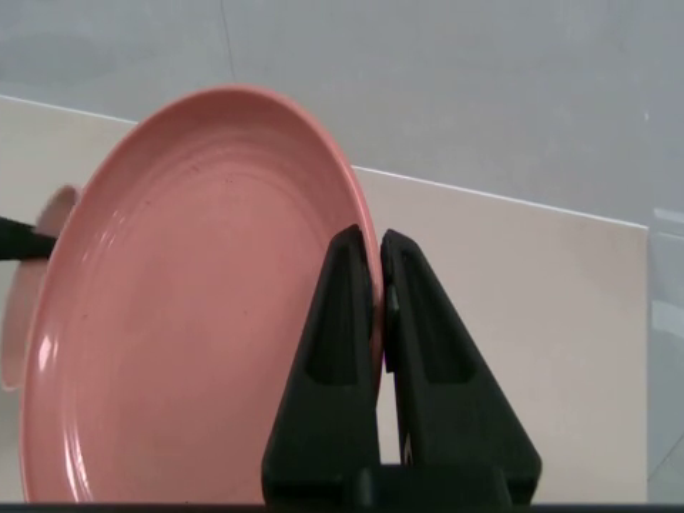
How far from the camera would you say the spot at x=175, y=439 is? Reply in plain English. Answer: The depth is 157 mm.
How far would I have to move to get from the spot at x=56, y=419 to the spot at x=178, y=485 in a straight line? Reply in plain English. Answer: Roughly 65 mm.
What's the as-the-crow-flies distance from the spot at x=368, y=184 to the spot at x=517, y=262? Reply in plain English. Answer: ~238 mm
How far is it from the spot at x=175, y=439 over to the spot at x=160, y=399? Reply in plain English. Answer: Close to 16 mm.
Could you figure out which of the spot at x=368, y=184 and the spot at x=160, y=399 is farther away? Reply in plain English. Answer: That's the spot at x=368, y=184.
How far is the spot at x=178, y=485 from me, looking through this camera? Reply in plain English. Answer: Maybe 150 mm.
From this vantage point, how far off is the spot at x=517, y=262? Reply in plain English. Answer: That's 501 mm.
